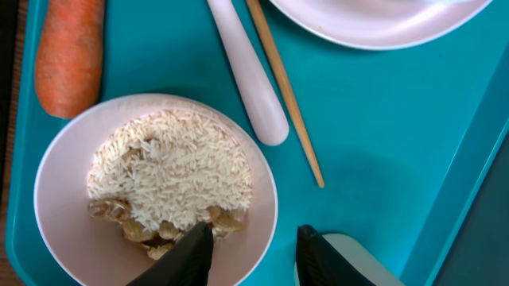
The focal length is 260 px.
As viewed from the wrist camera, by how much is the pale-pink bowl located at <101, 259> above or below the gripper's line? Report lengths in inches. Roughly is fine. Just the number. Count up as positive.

-2

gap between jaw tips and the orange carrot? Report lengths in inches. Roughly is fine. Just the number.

5

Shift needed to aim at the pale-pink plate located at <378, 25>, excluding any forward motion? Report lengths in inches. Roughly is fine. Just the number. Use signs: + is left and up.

[-3, +3]

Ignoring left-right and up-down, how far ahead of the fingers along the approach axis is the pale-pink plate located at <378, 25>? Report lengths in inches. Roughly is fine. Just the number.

4

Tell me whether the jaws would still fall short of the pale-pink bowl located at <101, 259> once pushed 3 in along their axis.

No.

